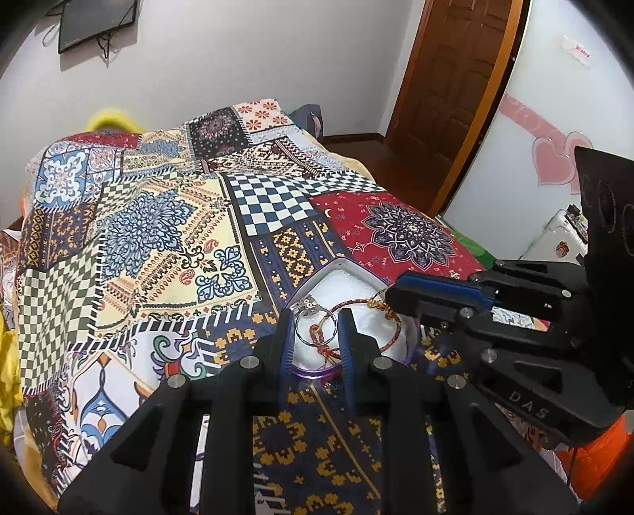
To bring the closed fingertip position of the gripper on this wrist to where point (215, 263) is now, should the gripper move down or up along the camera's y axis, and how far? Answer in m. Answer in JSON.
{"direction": "up", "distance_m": 0.027}

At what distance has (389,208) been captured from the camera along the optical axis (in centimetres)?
30.1

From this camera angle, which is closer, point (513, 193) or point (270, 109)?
point (270, 109)

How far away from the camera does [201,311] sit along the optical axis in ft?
0.61

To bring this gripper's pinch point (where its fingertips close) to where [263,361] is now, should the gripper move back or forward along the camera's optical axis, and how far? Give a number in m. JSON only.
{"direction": "back", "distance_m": 0.048}

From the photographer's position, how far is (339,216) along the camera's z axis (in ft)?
0.90

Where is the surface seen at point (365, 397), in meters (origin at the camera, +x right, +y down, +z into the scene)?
(0.015, 0.045, 0.067)

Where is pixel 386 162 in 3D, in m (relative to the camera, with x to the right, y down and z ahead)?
(0.549, -0.739, 1.790)

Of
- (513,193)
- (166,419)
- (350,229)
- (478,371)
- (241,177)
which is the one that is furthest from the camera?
(513,193)

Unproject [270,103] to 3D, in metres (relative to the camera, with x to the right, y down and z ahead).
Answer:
(-0.138, -0.439, 0.600)

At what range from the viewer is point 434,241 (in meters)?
0.27

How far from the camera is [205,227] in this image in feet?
0.77

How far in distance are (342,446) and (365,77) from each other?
6.583 feet

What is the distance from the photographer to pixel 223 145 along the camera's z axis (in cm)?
51.1

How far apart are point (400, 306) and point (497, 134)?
1.12 metres

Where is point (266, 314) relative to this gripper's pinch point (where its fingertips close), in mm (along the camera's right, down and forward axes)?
(-42, 15, 66)

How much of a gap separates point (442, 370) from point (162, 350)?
0.22 meters

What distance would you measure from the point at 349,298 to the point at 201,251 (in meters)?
0.15

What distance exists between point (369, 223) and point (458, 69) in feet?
5.76

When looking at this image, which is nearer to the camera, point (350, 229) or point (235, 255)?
point (235, 255)

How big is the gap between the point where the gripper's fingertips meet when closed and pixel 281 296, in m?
0.08

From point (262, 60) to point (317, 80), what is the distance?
0.43m

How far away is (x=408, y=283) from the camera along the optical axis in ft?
0.43

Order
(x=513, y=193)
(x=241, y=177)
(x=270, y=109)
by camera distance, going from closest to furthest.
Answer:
(x=241, y=177) < (x=270, y=109) < (x=513, y=193)

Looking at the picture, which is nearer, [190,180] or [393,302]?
[393,302]

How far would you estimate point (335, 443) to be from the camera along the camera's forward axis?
0.430 feet

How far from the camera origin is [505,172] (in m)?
0.78
